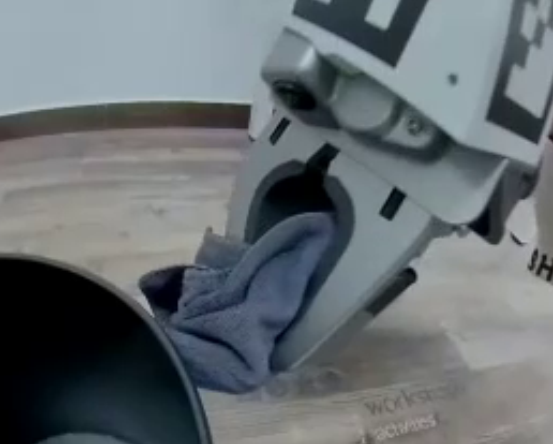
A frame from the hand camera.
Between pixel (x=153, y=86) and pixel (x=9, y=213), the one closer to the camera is pixel (x=9, y=213).
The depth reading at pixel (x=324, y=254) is 14.1 cm.
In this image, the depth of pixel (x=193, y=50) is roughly 103.8 cm.
